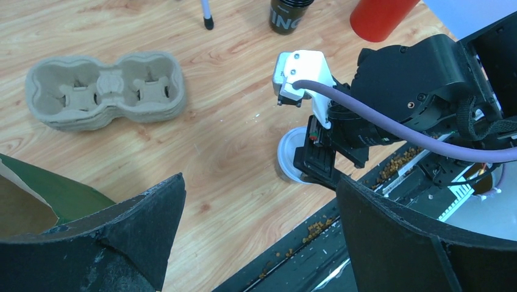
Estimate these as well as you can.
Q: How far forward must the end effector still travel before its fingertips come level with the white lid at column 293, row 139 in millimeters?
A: 185 millimetres
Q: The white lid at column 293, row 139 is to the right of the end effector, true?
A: yep
